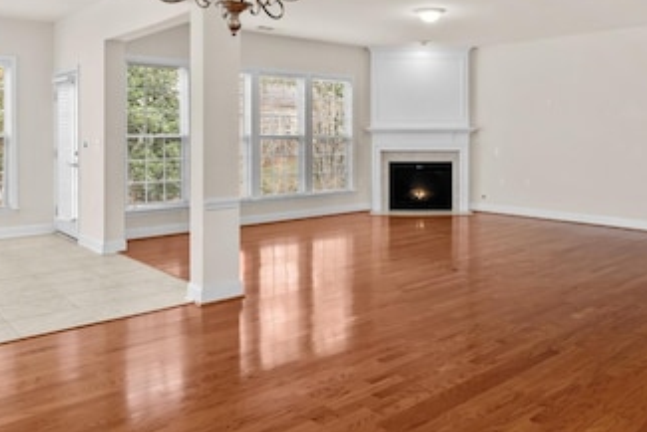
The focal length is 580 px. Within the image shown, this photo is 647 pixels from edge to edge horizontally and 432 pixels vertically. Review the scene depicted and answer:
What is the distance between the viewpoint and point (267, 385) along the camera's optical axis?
3.10 metres

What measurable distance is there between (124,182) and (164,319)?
2754 mm

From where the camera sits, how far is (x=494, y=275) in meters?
5.07

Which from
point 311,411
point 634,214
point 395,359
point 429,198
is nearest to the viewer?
point 311,411

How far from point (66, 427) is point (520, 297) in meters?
3.10

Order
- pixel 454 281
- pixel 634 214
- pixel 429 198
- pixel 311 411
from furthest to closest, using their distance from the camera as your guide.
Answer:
pixel 429 198 > pixel 634 214 > pixel 454 281 > pixel 311 411

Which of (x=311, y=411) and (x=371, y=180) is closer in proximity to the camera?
(x=311, y=411)

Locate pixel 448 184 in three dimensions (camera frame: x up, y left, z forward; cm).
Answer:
(52, -202, 902)

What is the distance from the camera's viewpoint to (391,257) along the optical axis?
19.4ft

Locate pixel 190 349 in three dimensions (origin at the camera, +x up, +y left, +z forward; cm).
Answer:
(-76, 76, 364)

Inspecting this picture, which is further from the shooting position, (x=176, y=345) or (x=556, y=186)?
(x=556, y=186)

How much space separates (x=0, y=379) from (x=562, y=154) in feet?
22.9

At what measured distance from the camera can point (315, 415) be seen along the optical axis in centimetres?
276

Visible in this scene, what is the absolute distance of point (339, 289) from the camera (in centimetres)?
482

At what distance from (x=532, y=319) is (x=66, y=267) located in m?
4.27

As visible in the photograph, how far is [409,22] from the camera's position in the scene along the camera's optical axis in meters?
6.82

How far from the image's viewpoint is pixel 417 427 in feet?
8.53

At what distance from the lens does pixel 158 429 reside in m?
2.72

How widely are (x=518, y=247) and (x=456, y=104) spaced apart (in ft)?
11.0

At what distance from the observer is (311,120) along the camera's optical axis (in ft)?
28.4

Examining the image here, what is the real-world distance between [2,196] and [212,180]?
421cm

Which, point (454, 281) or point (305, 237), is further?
point (305, 237)

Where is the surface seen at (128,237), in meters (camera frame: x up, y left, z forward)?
(-0.21, 2.27, 7.22)
